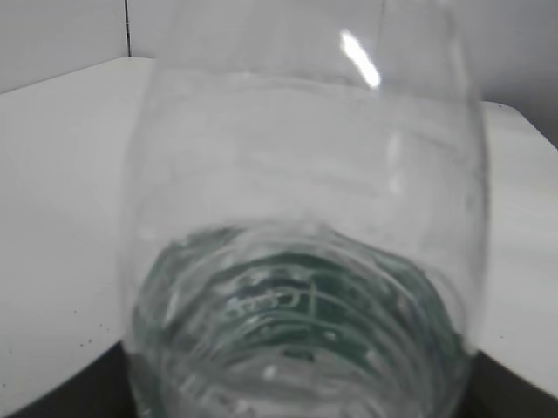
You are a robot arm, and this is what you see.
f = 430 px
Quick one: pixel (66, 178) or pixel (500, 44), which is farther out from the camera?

Pixel (500, 44).

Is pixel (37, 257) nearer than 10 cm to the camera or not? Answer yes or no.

No.

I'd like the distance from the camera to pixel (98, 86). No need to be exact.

~49 cm.

